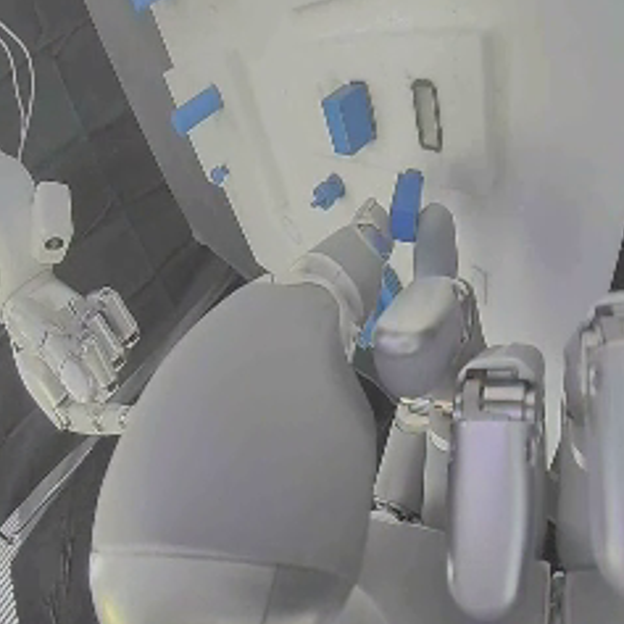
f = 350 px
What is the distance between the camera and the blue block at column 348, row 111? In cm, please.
13.9 cm
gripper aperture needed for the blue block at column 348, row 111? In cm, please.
2.0 cm
